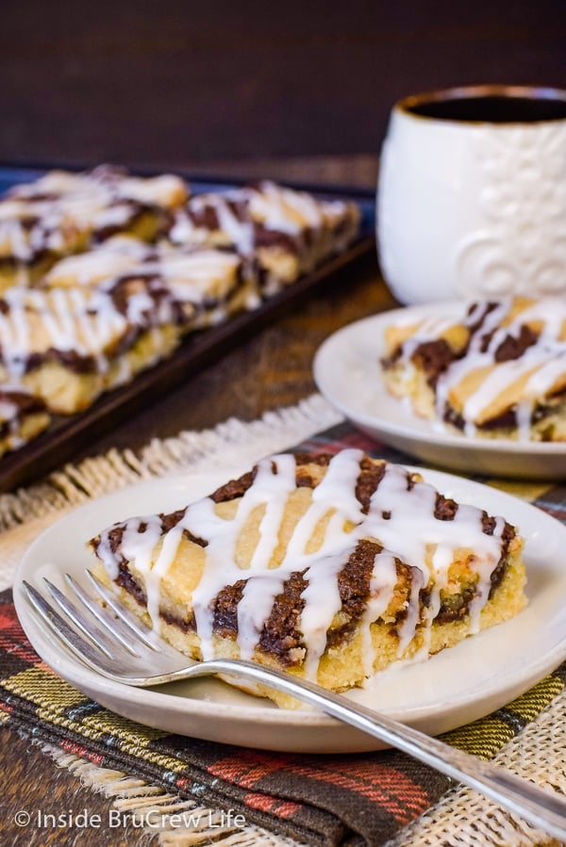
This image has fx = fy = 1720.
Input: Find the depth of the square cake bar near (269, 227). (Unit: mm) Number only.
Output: 791
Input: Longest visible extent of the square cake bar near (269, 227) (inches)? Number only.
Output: 3.3
